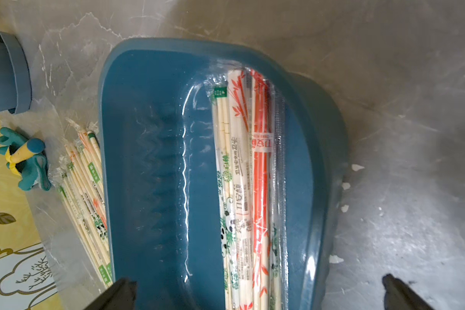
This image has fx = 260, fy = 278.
What's the left-right, up-down, front-back correction to get the jaws on the dark teal plastic tray at 154,101? 75 millimetres to the left / 26 millimetres up / 129 millimetres forward
